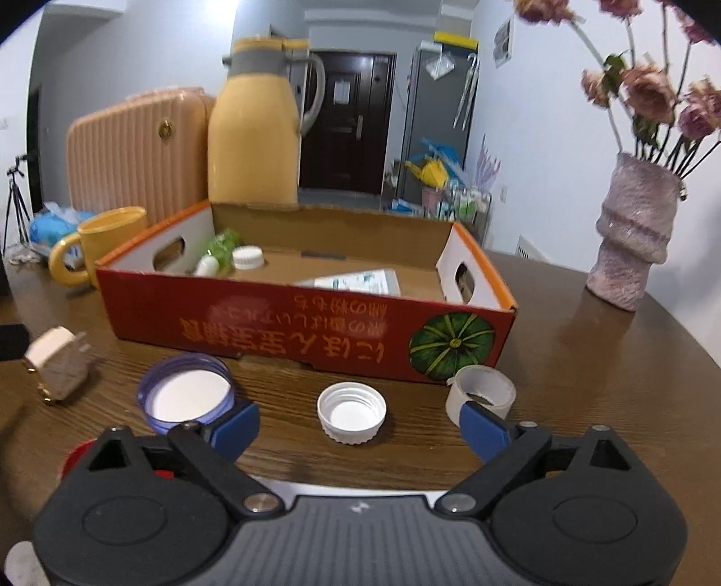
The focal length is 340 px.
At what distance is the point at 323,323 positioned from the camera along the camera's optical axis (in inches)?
8.59

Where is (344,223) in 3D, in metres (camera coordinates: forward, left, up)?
(0.405, 0.022, 0.127)

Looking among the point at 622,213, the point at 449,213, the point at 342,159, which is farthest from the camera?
the point at 342,159

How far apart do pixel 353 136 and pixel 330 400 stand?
4.569 metres

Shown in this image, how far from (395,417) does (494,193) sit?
6.291ft

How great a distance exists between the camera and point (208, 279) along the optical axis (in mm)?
204

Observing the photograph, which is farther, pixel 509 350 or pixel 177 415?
pixel 509 350

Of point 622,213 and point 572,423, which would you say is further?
point 622,213

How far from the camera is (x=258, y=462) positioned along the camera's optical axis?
173 mm

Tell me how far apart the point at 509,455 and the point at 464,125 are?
304.7cm

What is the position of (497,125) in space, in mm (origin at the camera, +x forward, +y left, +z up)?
(1724, -858, 1269)

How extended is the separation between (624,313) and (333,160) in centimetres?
445.3

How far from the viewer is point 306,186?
4.410 meters

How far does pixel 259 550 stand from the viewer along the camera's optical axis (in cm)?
4.2

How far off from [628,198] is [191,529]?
56.5 centimetres

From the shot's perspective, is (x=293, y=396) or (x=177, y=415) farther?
(x=293, y=396)

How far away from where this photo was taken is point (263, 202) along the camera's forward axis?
0.435m

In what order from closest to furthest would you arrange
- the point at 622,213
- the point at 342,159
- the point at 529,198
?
the point at 622,213 → the point at 529,198 → the point at 342,159

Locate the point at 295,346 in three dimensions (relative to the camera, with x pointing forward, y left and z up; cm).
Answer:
(23.2, 4.6, -1.5)

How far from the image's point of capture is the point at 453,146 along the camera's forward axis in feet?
8.314

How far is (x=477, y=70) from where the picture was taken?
2091mm

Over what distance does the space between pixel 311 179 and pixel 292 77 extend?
150.6 centimetres

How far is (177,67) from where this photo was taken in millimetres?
1853
